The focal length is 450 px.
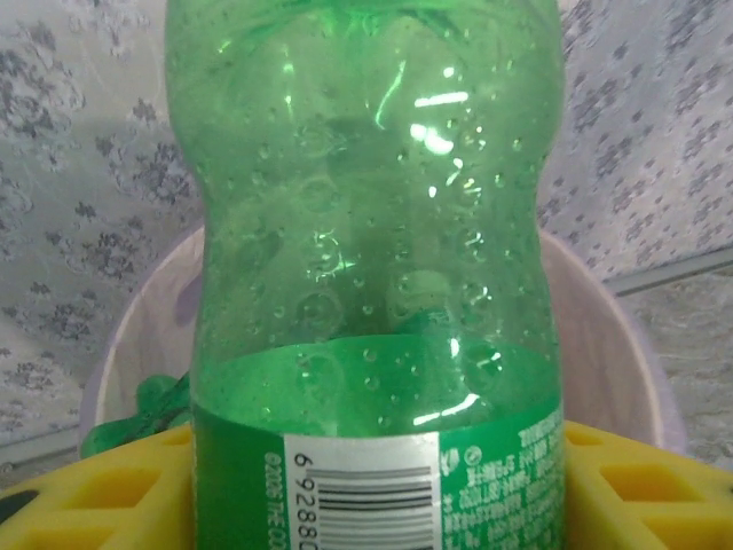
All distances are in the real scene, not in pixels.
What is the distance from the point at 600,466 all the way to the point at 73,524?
73 mm

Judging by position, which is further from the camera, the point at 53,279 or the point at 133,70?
the point at 53,279

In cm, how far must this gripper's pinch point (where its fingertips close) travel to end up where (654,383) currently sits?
18.1

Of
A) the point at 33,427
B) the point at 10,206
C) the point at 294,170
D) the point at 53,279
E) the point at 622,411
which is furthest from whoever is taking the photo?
the point at 33,427

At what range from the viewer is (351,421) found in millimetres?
49

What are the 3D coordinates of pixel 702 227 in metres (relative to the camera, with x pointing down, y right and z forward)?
(-0.069, 0.473, 0.636)

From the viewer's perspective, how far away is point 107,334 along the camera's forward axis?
0.394 meters

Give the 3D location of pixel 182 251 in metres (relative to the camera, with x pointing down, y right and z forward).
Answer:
(-0.014, -0.107, 0.253)

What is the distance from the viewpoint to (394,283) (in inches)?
2.11

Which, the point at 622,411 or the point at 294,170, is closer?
the point at 294,170

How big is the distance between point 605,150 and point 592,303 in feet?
0.822

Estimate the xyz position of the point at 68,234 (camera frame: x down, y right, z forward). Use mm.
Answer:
(-29, -210, 307)

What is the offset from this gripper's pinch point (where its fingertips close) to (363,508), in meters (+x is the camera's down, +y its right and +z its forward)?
(-0.010, -0.002, -0.045)

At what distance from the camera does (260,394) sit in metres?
0.054

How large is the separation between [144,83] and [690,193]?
0.602m

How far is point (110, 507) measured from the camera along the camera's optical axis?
0.211 feet

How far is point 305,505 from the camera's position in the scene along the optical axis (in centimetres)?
5.0

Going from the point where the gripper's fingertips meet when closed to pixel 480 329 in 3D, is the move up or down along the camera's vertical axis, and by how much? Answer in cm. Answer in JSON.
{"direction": "up", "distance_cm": 2.9}

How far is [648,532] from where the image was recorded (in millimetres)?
54

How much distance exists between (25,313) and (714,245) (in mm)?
885

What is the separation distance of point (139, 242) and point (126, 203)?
1.51 inches

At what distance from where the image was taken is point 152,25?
23.2 cm

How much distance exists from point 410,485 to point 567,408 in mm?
274

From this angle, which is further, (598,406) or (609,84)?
(609,84)

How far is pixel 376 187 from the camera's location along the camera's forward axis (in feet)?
0.186

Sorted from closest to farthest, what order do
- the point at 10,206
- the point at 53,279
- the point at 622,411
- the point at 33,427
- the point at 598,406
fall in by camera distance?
the point at 622,411 → the point at 598,406 → the point at 10,206 → the point at 53,279 → the point at 33,427

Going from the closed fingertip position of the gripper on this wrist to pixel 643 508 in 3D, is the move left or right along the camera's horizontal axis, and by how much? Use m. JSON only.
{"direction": "right", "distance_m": 0.033}
